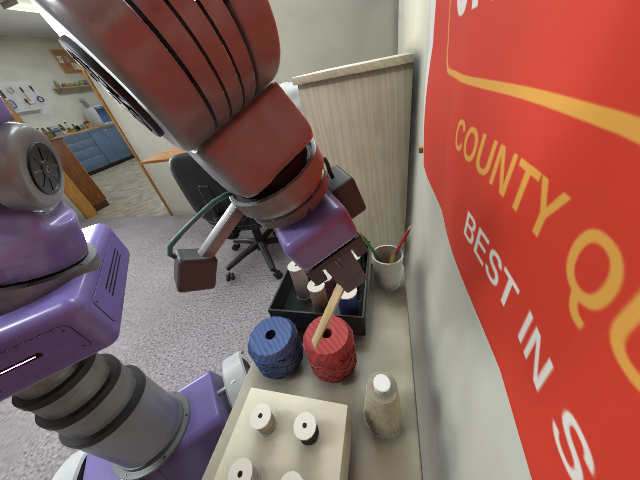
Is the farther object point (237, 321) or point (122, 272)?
point (237, 321)

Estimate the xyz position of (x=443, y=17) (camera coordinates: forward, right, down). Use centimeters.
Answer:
(27.4, 14.2, -25.6)

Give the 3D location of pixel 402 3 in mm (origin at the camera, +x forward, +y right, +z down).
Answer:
(1061, 368, -1056)

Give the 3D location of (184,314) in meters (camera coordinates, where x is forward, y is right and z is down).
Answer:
(1.500, -0.856, 0.470)

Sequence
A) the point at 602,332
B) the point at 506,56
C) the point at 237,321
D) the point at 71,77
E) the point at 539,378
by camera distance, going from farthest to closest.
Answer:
the point at 71,77 > the point at 237,321 > the point at 506,56 > the point at 539,378 > the point at 602,332

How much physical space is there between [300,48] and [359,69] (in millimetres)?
1369

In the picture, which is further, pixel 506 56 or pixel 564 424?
pixel 506 56

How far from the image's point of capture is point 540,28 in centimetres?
10.5

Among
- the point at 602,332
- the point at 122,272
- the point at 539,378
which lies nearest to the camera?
the point at 602,332

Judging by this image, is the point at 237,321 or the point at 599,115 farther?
the point at 237,321

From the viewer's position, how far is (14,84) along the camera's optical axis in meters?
4.719

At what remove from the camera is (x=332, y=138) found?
0.686 metres

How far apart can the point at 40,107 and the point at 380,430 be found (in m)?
8.287

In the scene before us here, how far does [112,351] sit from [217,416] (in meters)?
1.148

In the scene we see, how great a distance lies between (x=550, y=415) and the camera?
0.091 metres

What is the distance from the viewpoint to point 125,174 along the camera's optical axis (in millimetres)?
4992

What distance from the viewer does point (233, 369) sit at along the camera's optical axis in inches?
30.86

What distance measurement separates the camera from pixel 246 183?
130mm

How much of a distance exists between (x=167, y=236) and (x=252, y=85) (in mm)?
2735

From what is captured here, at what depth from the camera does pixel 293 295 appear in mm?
595

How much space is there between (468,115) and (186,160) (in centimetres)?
126.4

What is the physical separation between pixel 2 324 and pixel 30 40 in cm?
847.0

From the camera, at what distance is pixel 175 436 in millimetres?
631
